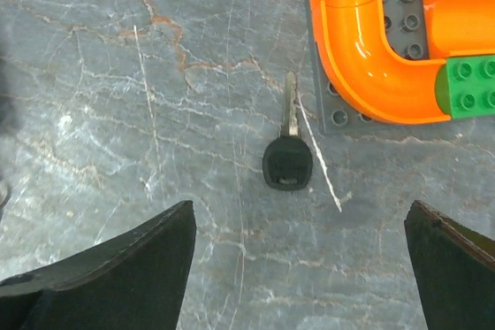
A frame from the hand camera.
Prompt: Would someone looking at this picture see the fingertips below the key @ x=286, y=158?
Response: yes

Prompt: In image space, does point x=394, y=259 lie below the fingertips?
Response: yes

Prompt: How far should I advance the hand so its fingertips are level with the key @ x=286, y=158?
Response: 4.9 centimeters

